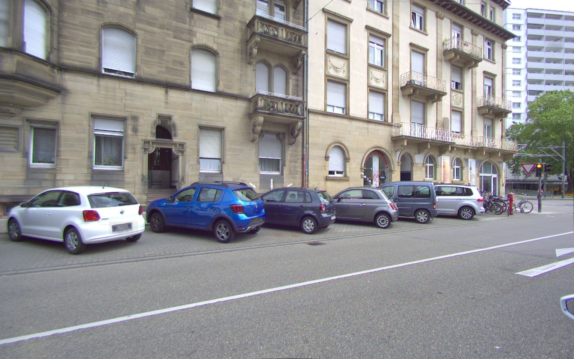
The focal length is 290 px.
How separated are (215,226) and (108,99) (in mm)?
7780

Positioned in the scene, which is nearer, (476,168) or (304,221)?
(304,221)

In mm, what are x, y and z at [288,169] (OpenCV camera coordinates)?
(-39, -635, 16312)

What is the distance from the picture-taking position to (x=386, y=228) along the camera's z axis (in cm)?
1108

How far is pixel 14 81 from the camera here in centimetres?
981

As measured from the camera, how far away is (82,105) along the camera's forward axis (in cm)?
1150

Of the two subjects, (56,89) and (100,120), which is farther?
(100,120)

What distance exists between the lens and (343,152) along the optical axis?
18431mm

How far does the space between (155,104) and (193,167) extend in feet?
9.99

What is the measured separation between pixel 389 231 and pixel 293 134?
7629 millimetres

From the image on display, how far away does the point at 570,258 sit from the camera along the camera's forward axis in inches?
244

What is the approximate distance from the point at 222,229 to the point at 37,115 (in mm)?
8629

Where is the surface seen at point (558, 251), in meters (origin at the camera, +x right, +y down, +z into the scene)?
(6.42, 1.59, 7.02)

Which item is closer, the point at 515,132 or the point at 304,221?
the point at 304,221

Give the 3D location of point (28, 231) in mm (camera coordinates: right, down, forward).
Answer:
(-6512, 1193, 7359)

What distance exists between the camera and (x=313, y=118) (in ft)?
56.2

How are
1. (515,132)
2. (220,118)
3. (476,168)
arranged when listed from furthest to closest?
1. (515,132)
2. (476,168)
3. (220,118)

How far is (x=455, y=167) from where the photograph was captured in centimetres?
2533

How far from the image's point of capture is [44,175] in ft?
35.9

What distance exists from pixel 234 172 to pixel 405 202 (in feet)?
26.8

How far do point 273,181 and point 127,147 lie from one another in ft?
23.1

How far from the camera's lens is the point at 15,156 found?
10545 mm

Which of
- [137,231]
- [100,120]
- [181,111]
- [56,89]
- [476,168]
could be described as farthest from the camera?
[476,168]
